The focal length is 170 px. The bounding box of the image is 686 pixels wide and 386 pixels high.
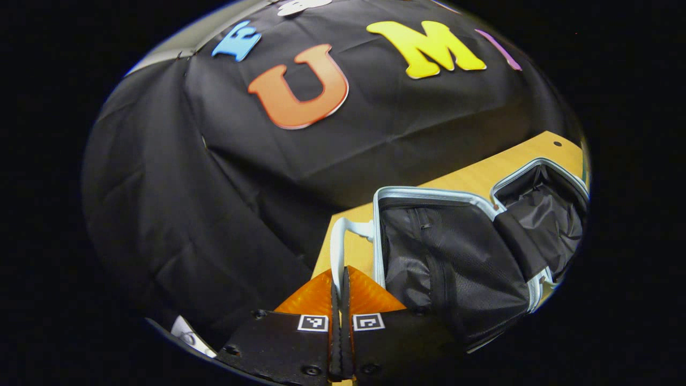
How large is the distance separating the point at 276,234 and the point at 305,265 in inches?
6.82

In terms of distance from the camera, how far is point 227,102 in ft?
1.28

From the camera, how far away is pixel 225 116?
40.4 cm

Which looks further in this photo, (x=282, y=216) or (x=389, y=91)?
(x=282, y=216)

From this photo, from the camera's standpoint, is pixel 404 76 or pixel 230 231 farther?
pixel 230 231

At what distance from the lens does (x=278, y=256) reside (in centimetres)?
52.5

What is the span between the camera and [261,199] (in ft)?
1.73

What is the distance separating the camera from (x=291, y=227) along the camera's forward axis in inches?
22.95

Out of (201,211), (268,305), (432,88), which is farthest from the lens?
(268,305)

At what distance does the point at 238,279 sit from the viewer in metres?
0.42

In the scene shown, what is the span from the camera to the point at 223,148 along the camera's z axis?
0.44 metres

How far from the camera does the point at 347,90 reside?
1.234 ft

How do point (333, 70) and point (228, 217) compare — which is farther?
point (228, 217)

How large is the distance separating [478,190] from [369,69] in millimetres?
459

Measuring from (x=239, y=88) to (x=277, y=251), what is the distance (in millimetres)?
654

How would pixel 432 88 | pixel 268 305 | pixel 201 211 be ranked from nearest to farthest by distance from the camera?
pixel 432 88
pixel 201 211
pixel 268 305

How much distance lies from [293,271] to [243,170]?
435 mm

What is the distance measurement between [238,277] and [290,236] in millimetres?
264

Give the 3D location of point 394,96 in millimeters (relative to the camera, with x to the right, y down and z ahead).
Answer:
(140, -299, 366)

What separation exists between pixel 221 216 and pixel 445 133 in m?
0.73

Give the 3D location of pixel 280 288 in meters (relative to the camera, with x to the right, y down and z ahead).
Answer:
(-0.224, 0.382, 0.500)

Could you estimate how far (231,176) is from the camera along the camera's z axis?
47.4 cm

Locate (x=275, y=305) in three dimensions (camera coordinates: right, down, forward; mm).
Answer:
(-249, 469, 471)
